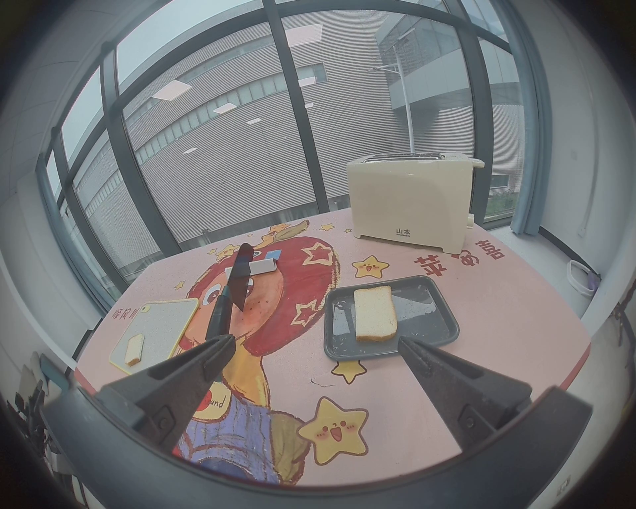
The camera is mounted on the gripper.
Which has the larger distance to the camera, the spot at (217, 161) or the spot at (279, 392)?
the spot at (217, 161)
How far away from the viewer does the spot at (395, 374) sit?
It's about 0.152 m away.
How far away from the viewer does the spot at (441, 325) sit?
It's roughly 0.174 m from the lens.
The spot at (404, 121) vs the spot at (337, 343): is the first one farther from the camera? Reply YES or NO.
YES
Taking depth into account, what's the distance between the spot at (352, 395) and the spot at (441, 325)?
Close to 0.132 m.
